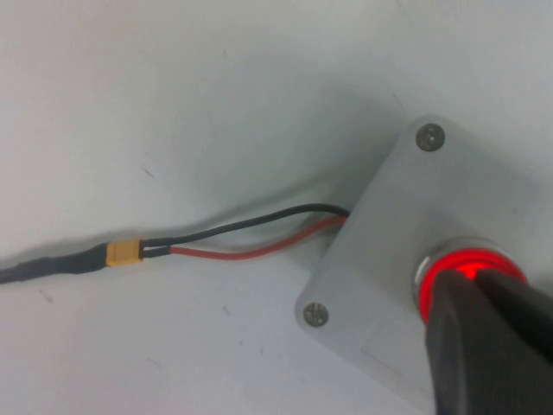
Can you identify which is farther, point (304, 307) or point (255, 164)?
point (255, 164)

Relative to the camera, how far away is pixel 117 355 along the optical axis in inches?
9.47

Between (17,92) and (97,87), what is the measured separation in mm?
41

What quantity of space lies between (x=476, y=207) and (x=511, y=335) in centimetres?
5.5

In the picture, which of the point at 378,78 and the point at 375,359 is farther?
the point at 378,78

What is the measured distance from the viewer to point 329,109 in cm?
21.3

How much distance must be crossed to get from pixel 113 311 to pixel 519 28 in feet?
0.671

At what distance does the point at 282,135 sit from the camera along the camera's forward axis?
0.715ft

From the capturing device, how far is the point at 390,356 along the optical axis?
0.148 metres

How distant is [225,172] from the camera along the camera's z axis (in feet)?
0.737

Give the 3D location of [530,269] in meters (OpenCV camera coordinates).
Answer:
(0.067, 0.014, 0.135)

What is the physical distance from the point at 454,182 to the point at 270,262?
10.2 cm

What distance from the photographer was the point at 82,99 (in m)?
0.238

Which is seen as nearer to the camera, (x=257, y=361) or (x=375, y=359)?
(x=375, y=359)

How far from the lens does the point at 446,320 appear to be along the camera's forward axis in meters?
0.102

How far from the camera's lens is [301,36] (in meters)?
0.214

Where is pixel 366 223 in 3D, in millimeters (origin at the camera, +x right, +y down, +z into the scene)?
(27, 3, 144)

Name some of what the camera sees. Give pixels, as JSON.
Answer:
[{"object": "lit red ring", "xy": [472, 256]}]
